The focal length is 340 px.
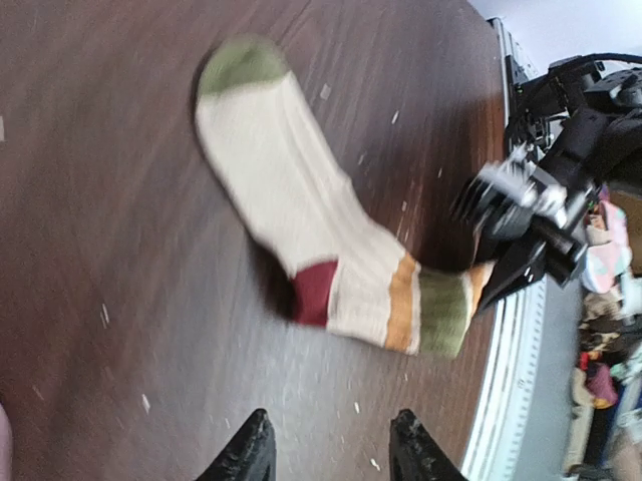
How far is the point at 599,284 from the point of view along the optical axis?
49.0 centimetres

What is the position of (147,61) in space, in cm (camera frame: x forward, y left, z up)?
(15.6, 10.5, 11.0)

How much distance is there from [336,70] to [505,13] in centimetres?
51.7

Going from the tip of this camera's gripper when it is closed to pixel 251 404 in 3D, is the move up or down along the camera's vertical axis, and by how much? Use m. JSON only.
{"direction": "down", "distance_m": 0.032}

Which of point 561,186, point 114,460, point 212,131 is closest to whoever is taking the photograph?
point 114,460

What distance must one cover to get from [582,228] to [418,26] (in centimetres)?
52.2

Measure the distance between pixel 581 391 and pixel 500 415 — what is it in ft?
0.979

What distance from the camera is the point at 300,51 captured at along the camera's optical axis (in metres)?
0.217

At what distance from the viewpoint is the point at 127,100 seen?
14.9 cm

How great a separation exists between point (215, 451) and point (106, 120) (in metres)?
0.186

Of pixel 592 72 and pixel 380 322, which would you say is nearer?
pixel 380 322

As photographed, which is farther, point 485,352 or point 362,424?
point 485,352

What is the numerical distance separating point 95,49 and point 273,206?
0.146 meters

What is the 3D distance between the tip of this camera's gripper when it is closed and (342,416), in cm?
12.2

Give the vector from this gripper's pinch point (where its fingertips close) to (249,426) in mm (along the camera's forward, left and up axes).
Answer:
(-14, 22, 7)

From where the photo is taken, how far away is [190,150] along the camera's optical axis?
0.168 metres

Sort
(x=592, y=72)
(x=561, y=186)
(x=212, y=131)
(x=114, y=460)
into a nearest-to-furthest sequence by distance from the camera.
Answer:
(x=114, y=460) < (x=212, y=131) < (x=561, y=186) < (x=592, y=72)

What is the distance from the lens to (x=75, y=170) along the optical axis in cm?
13.2

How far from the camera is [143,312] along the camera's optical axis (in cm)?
14.6

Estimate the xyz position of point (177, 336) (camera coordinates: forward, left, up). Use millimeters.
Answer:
(154, 77, -43)

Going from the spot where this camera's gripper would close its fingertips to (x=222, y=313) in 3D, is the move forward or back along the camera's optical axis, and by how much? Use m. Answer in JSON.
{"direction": "forward", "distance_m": 0.076}

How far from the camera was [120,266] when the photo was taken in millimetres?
142

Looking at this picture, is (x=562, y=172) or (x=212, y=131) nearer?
(x=212, y=131)

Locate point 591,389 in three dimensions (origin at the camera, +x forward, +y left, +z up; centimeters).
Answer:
(45.0, -47.4, -25.2)

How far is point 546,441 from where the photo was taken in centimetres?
38.4

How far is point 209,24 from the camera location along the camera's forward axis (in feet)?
0.586

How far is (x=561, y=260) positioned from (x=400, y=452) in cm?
20.7
